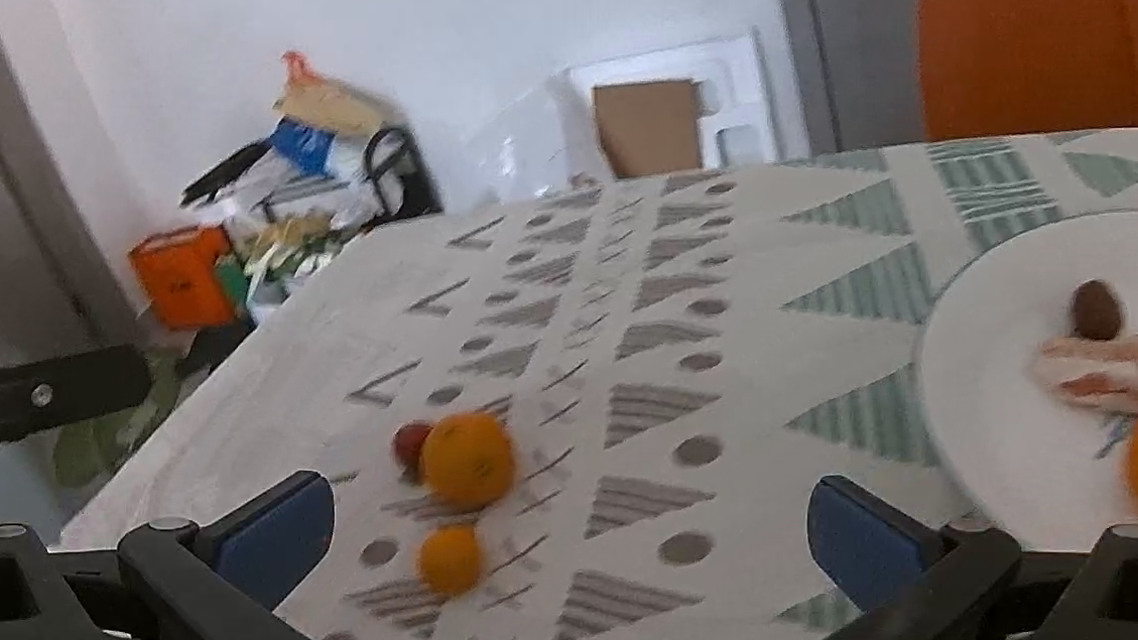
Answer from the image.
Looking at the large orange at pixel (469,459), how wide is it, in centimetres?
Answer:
3.8 centimetres
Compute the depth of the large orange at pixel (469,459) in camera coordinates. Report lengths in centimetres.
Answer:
28.7 centimetres
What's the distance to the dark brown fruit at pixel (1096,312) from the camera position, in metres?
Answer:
0.245 metres
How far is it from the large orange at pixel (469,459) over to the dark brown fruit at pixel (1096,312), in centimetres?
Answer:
25.7 centimetres
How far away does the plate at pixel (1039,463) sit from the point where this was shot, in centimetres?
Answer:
21.7 centimetres
